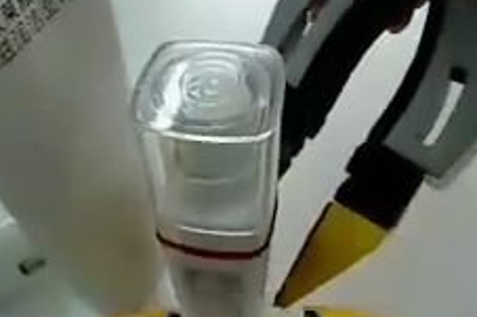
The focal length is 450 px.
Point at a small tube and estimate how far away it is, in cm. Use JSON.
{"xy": [206, 97], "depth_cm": 8.7}
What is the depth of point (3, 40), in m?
0.06
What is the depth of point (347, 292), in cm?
17.3
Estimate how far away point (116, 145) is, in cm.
9.8
